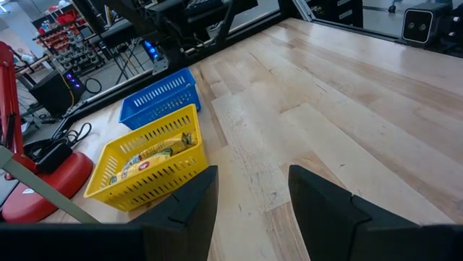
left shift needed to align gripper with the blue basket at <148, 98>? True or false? true
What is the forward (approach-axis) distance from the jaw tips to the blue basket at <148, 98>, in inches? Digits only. 15.8
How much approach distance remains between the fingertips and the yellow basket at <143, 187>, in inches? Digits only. 5.9
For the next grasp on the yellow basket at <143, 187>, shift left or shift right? left
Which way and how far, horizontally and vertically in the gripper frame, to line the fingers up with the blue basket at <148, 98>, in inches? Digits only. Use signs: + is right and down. [-7.7, 1.8]
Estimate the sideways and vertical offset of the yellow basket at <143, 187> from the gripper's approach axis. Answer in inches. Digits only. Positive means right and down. [-4.8, 4.1]
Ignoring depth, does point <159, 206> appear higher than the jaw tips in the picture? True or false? false
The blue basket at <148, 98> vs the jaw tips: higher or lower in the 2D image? higher
